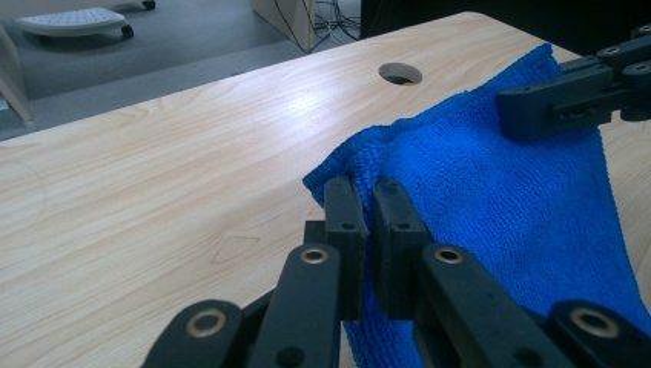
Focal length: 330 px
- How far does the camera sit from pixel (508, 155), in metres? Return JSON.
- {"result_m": 0.137}
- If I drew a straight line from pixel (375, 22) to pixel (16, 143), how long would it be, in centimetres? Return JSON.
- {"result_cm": 138.1}
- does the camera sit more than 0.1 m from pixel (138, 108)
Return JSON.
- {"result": true}
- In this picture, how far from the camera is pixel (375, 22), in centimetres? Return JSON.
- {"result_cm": 139.1}
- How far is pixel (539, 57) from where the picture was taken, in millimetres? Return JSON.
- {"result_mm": 139}
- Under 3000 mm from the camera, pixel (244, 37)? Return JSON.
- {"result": true}
